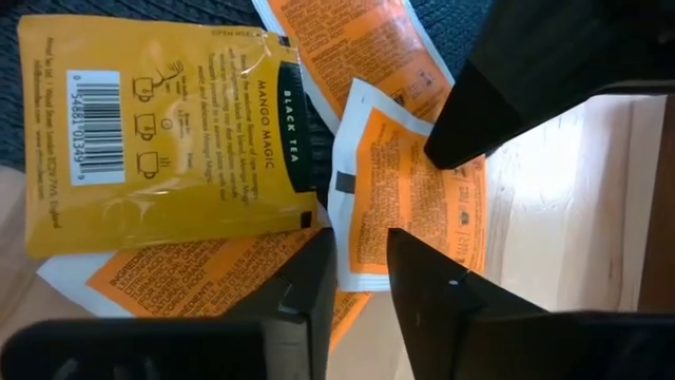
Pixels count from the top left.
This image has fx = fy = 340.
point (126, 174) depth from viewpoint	8.8 cm
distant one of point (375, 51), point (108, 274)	point (375, 51)
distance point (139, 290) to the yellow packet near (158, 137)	4.2 cm
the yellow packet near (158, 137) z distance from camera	9.2 cm
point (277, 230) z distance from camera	10.6 cm
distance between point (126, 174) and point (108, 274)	2.7 cm
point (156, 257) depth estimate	9.5 cm
